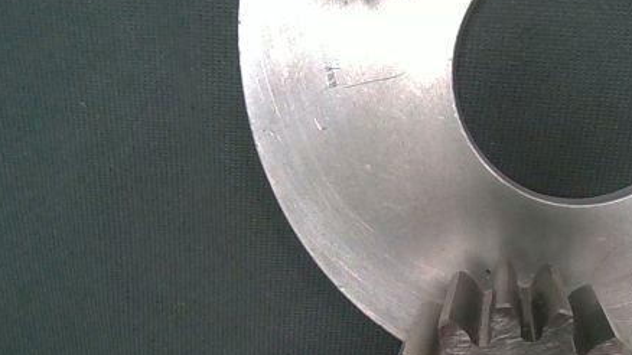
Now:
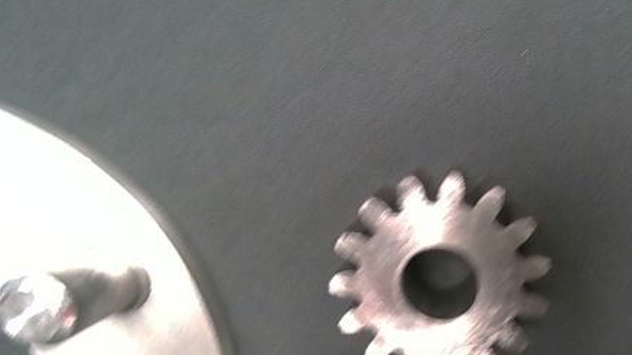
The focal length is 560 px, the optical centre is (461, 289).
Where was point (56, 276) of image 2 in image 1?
out of view
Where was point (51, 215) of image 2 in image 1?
out of view
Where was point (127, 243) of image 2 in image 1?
out of view
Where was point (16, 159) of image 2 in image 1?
out of view
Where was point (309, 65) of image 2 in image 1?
out of view
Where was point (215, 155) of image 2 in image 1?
out of view
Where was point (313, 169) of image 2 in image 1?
out of view
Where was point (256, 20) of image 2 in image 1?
out of view
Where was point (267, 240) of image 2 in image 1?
out of view
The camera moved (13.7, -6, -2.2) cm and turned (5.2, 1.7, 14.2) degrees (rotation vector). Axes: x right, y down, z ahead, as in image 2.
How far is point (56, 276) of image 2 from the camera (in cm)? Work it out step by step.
Same point in image 1: out of view, so can't triangulate
Depth by eye ≈ 10.3 cm
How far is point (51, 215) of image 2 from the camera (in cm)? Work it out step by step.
Same point in image 1: out of view, so can't triangulate
Depth by eye ≈ 12.3 cm
